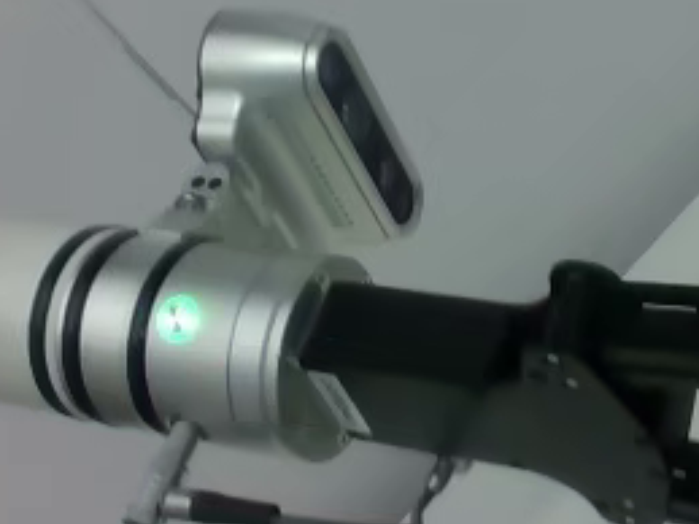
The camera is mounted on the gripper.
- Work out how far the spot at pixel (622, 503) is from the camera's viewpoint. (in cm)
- around 46.5 centimetres
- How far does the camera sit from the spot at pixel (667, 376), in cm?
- around 43.2 centimetres
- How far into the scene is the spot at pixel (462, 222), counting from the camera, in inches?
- around 39.7 inches
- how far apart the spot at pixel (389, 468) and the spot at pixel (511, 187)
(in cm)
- around 18.8 centimetres
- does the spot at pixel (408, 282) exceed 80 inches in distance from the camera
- no
